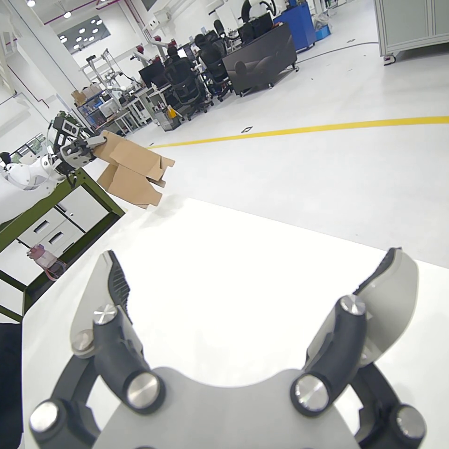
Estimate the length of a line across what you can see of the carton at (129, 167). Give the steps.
Real size: about 15.4 cm
Opposite edges: (117, 196), (140, 146)
Size in pixels = sqrt((140 - 117)^2 + (196 - 146)^2) = 55 px
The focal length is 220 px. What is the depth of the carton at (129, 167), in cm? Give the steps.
Depth = focal length * real size / size in pixels = 220 * 15.4 / 55 = 61.6 cm
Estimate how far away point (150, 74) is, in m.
3.858
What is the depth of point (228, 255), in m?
0.427
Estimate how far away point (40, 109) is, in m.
5.623
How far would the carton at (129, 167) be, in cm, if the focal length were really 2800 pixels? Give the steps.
Depth = focal length * real size / size in pixels = 2800 * 15.4 / 55 = 784.0 cm
